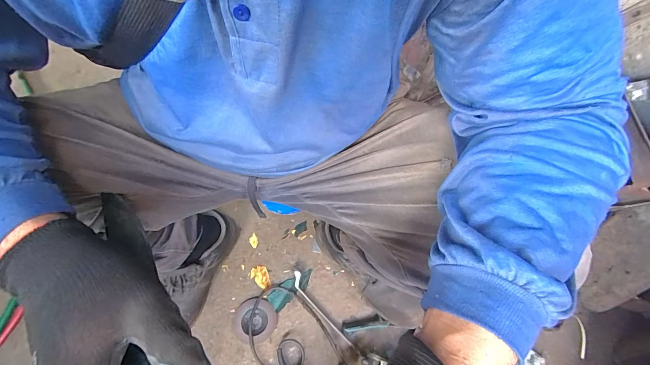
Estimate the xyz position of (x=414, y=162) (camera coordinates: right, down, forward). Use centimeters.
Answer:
(10.3, -2.3, 35.5)

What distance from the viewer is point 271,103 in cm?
28.3

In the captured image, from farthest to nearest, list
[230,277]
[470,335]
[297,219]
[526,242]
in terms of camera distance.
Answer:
[297,219] → [230,277] → [526,242] → [470,335]

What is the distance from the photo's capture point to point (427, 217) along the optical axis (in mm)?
326

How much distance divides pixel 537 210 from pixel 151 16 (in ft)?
1.033

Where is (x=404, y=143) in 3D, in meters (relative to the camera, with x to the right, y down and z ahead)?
(0.097, -0.048, 0.376)

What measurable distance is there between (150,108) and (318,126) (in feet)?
0.618

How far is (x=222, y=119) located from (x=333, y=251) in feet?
1.309

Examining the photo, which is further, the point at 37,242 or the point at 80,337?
the point at 37,242

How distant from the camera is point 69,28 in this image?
0.254 meters

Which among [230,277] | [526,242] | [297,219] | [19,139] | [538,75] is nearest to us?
[526,242]

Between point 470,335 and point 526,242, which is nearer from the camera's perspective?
point 470,335

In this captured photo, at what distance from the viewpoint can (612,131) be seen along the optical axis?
0.757ft

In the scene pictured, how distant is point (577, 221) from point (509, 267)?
6.9cm

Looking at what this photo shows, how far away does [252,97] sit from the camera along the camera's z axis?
11.07 inches

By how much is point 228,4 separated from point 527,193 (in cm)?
25.0

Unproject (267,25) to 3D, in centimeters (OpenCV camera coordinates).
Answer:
(-4.2, -11.4, 22.5)

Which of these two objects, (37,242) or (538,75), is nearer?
(37,242)

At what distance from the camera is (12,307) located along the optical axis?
64.3cm

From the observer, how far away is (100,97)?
1.285ft

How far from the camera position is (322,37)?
0.249 m

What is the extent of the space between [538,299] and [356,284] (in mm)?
560

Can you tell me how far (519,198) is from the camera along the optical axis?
219 mm
